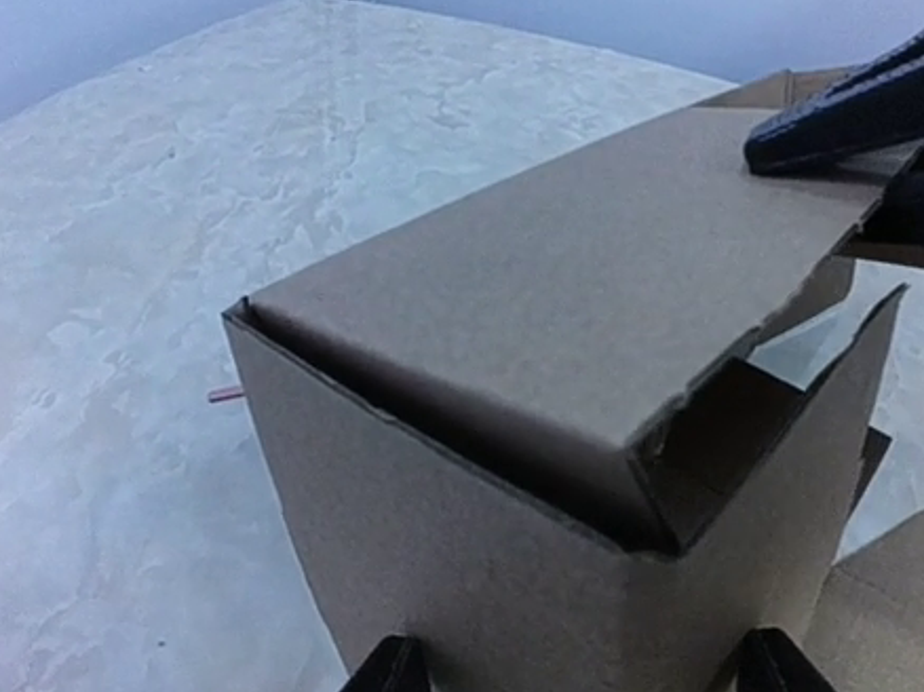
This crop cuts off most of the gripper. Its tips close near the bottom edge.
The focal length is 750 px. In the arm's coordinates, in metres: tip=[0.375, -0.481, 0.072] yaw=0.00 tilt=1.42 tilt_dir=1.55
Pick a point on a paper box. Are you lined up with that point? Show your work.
Paper box: at (528, 317)
Going straight down, the gripper lands at: (581, 665)
Offset right in the image: about -0.011 m
Offset up in the image: about 0.010 m
Image right, in the arm's axes = (cos(yaw), sin(yaw)) = (cos(0.00), sin(0.00)) = (1.000, 0.000)
Image up, in the arm's axes = (-sin(yaw), cos(yaw)) = (0.000, 1.000)
Move = offset right * image right + offset up * image up = -0.011 * (1.000, 0.000) + 0.010 * (0.000, 1.000) = (-0.011, 0.010) m
Goal = tip + move = (0.375, -0.481) + (-0.011, 0.010) = (0.364, -0.471) m
Distance to move = sqrt((-0.011)^2 + 0.010^2) = 0.015 m
Lined up (within 0.02 m)? 0.015 < 0.02, so yes
